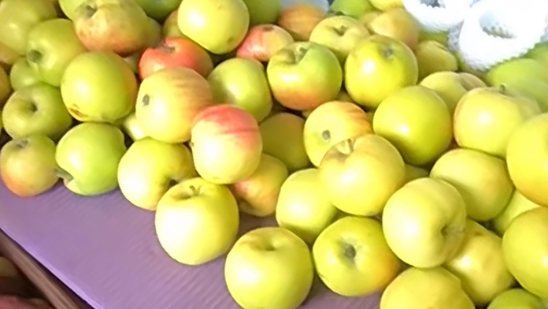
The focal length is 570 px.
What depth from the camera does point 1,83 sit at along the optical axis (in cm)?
64.2

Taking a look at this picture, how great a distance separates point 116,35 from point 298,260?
27.1cm

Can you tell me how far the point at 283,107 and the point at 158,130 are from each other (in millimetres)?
129

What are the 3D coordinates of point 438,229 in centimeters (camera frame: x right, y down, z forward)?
(11.1, 5.1, 38.6)

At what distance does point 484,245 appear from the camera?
1.365 ft

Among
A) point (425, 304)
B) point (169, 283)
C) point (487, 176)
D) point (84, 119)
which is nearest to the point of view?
point (425, 304)

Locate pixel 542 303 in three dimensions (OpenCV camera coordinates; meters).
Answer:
(0.184, 0.102, 0.388)

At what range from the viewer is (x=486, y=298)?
0.412 metres

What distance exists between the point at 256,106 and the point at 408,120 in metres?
0.141

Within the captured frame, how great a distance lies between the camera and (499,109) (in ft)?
1.411

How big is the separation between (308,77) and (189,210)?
0.533ft

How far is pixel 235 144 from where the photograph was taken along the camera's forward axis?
441mm

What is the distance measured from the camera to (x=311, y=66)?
513mm

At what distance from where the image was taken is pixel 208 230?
1.484 feet

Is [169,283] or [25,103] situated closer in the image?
[169,283]

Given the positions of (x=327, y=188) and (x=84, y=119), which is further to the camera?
(x=84, y=119)

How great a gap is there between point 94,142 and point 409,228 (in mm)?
289

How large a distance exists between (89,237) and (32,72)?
19.7cm

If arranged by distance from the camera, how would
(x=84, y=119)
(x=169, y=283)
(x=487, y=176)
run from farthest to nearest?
(x=84, y=119) > (x=169, y=283) > (x=487, y=176)

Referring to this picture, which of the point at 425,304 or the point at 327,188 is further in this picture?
the point at 327,188

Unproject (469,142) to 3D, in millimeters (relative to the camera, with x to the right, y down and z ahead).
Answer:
(151, -9, 442)

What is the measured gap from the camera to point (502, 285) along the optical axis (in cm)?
41.1

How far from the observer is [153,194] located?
49.2 centimetres
